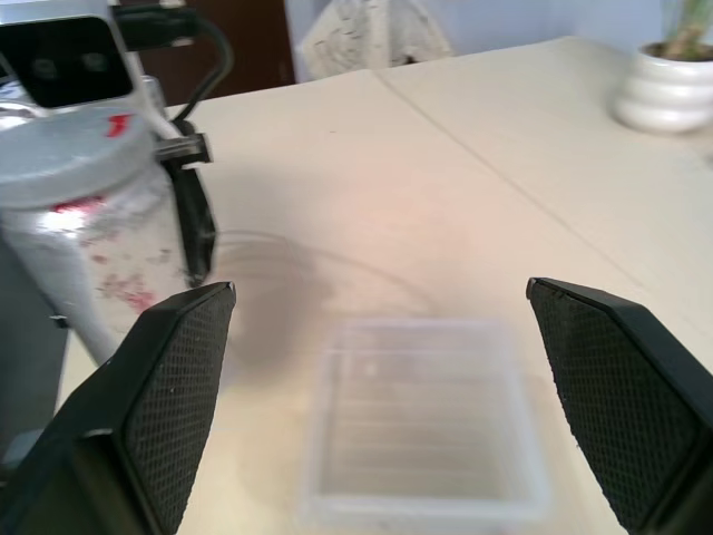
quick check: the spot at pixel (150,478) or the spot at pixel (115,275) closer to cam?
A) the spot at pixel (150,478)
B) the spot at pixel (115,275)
A) the spot at pixel (150,478)
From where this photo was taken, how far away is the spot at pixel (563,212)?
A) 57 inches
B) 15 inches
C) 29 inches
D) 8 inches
B) 15 inches
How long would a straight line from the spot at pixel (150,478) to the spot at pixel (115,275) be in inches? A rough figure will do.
4 inches
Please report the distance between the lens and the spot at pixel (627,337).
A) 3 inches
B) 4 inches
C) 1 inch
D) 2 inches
A) 3 inches
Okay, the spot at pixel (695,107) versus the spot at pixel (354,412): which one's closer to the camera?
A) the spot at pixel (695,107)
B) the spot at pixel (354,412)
B) the spot at pixel (354,412)
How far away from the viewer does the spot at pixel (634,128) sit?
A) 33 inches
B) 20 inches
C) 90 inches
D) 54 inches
B) 20 inches
